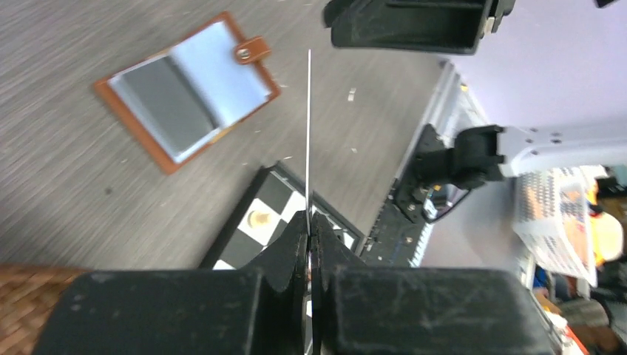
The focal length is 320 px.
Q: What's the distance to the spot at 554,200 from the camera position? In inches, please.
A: 28.2 inches
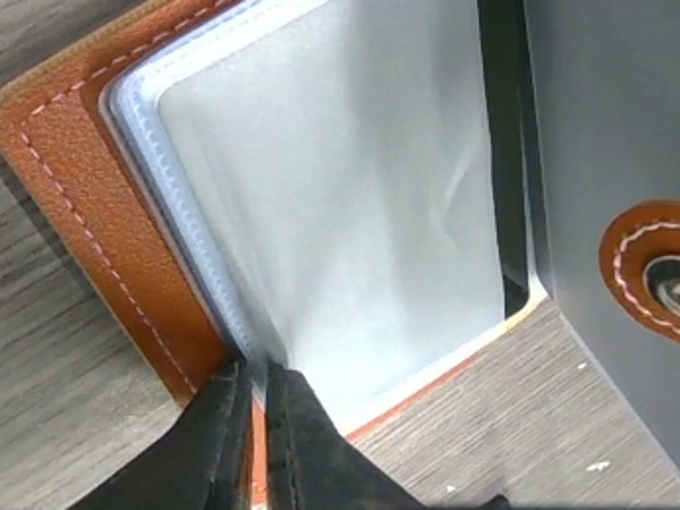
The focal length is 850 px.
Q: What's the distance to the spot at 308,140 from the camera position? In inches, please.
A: 4.9 inches
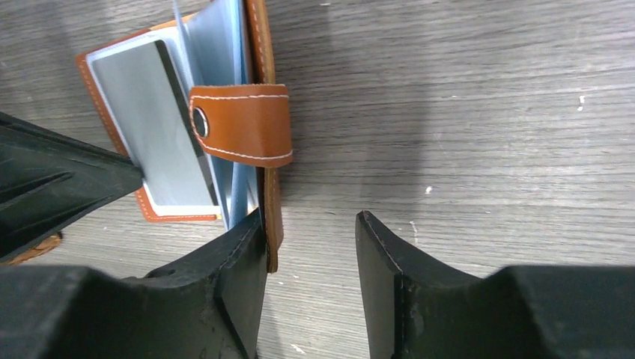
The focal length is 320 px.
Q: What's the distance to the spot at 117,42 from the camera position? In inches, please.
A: 6.7 inches
